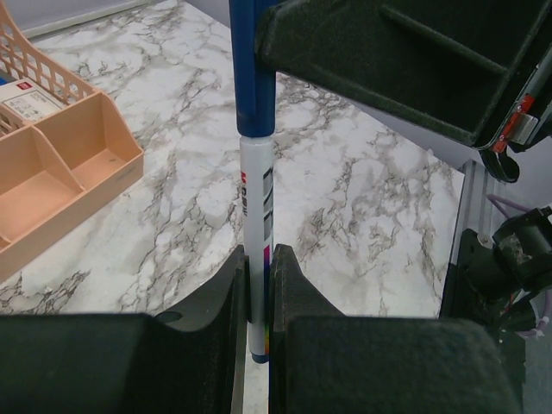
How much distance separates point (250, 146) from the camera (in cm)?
9.6

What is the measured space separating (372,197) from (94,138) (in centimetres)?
40.1

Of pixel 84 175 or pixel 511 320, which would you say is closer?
pixel 84 175

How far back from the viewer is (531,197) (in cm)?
68.4

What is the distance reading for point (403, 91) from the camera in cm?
10.3

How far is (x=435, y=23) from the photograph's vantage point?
0.325 ft

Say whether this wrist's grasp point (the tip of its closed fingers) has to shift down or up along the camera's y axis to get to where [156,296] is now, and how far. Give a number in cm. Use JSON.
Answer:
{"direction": "down", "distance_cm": 6.9}

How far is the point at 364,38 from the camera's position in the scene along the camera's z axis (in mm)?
90

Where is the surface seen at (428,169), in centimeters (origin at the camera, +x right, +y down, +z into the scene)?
(28.3, -8.0, 64.0)

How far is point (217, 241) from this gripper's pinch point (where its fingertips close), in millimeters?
266

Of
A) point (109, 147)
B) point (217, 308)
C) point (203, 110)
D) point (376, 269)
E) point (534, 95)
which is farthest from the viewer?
point (203, 110)

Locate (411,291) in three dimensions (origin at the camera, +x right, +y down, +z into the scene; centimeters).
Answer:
(18.0, 10.9, 45.7)

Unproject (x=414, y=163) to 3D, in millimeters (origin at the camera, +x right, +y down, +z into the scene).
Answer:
(255, -91, 637)

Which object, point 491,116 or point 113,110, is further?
point 113,110

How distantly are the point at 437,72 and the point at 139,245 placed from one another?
1.133 feet

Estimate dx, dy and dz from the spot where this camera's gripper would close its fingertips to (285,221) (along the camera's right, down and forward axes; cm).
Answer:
(1.6, -0.5, 30.9)

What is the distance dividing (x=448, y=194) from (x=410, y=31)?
0.587 metres

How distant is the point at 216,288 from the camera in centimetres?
9.4

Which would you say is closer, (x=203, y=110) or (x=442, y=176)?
(x=203, y=110)

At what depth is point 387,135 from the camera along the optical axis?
0.663m

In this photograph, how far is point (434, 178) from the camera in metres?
0.631

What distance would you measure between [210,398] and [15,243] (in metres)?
0.314

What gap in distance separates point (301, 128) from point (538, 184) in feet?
1.602

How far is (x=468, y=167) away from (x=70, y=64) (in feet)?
2.408

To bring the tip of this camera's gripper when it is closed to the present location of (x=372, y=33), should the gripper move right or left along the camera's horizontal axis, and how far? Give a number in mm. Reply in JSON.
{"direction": "right", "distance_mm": 32}

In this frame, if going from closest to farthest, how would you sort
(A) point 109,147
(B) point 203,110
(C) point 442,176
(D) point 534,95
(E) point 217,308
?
1. (E) point 217,308
2. (D) point 534,95
3. (A) point 109,147
4. (B) point 203,110
5. (C) point 442,176

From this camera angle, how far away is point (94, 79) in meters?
0.494
